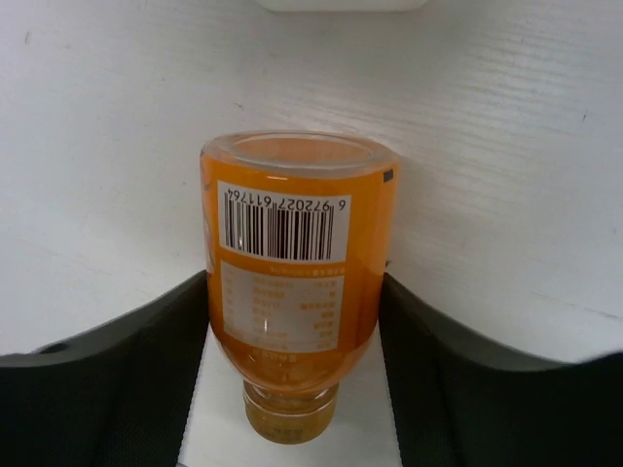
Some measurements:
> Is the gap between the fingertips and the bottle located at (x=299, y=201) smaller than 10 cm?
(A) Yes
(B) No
A
